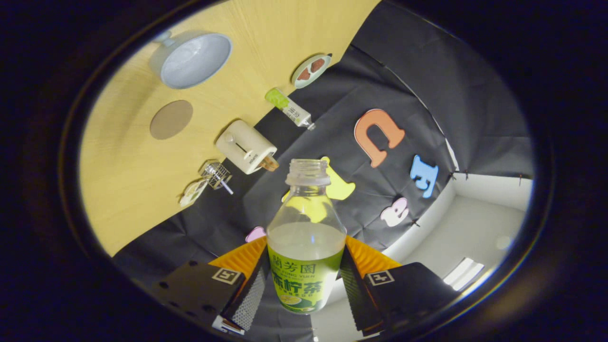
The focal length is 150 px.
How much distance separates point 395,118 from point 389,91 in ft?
0.639

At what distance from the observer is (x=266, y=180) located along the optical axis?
774 millimetres

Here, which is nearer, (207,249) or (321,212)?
(321,212)

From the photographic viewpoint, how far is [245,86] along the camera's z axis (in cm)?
33.7

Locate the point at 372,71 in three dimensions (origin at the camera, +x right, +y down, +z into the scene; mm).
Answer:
(375, -695, 632)

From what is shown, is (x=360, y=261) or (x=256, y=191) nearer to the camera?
(x=360, y=261)

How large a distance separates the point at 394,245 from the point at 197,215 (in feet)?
5.272

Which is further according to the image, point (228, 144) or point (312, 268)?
point (228, 144)

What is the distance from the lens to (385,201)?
910mm

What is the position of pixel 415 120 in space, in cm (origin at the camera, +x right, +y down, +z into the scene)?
(70.4, -40.3, 75.5)

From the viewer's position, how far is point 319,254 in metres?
0.091

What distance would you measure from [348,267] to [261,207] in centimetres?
78.8

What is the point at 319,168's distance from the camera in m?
0.110

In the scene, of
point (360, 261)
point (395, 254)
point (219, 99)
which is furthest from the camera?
point (395, 254)

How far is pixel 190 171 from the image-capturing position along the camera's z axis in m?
0.474

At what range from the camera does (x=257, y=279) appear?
0.237ft

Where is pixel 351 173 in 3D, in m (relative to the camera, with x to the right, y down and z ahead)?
(0.239, -0.006, 0.823)

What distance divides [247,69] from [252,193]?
0.680 meters

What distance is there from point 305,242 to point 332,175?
0.732 metres

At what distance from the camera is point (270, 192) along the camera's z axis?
79.4 centimetres

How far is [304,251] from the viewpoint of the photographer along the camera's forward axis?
9.1 cm

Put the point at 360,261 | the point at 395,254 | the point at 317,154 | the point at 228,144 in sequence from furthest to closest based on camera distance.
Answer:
1. the point at 395,254
2. the point at 317,154
3. the point at 228,144
4. the point at 360,261

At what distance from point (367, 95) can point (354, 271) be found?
2.903 ft
